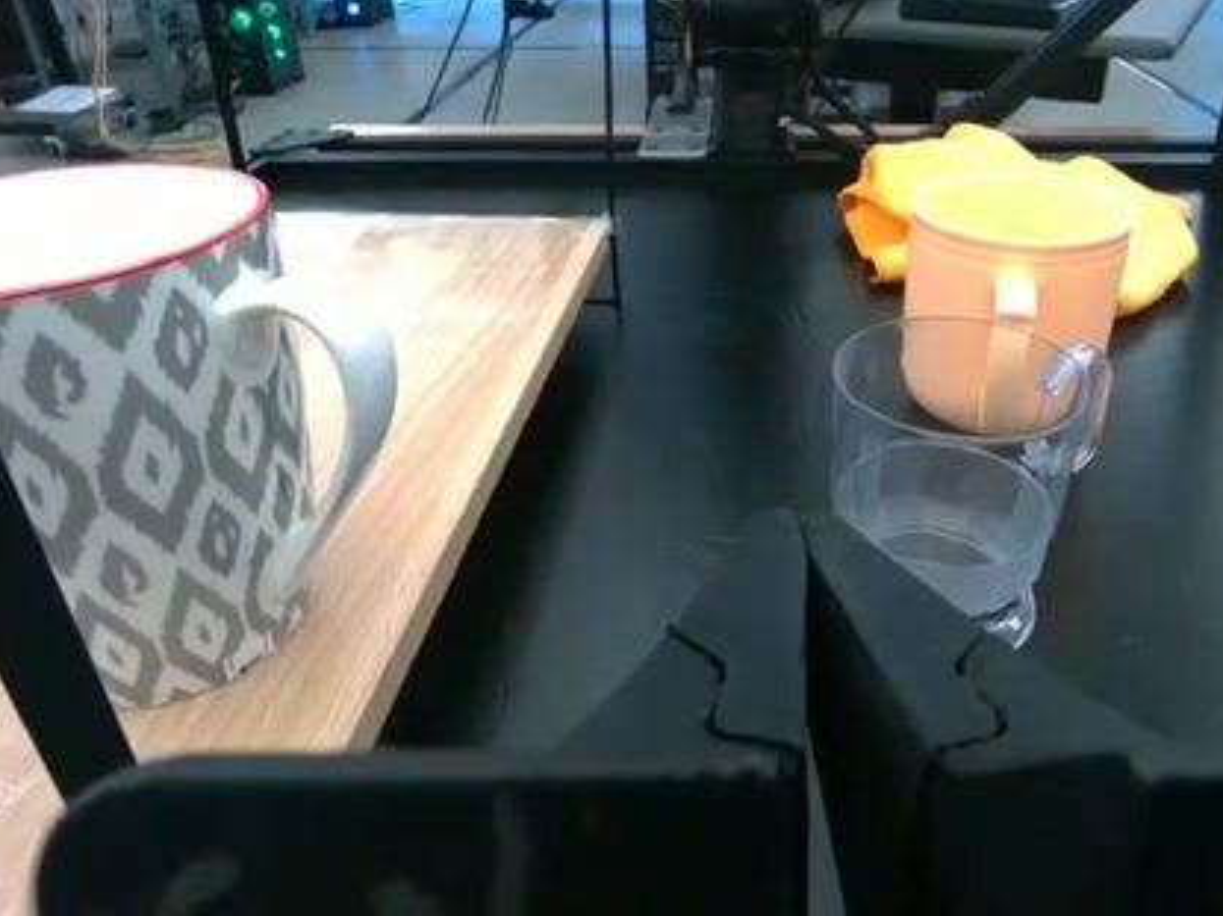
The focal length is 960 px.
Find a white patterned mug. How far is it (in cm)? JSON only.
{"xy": [119, 298], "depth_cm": 16.8}
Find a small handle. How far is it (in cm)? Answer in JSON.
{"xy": [263, 298], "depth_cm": 18.5}
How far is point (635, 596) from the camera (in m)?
0.314
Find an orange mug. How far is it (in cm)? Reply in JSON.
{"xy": [976, 384], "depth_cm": 30.0}
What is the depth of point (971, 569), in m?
0.277
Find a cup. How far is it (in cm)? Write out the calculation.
Location: (944, 490)
Edge pixels: (835, 430), (1063, 499)
Size in the image = √((1063 - 835)² + (499 - 430)²) = 238 px
True size ≈ 7.0 cm
Depth = focal length · true size / size in the image = 960 · 7.0 / 238 = 28.2 cm
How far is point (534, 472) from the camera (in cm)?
37.5
